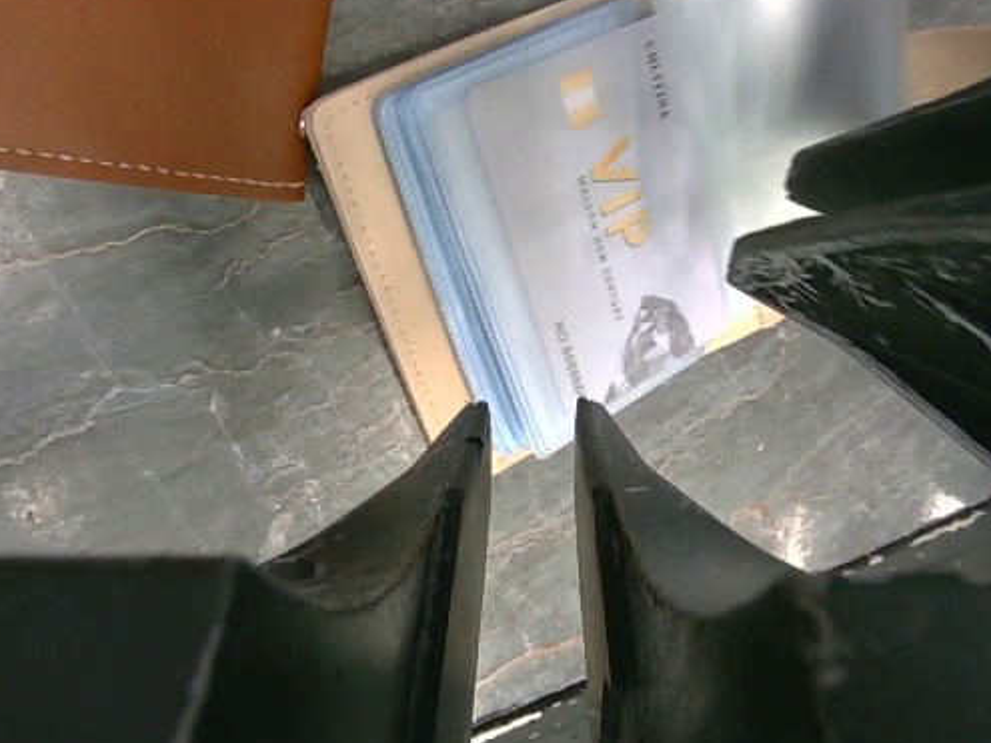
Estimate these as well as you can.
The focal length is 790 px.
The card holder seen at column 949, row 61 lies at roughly 22 cm from the camera.
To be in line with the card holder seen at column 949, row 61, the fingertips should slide 12 cm right.
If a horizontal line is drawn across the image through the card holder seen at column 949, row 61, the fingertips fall below it.
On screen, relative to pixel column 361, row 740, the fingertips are higher.
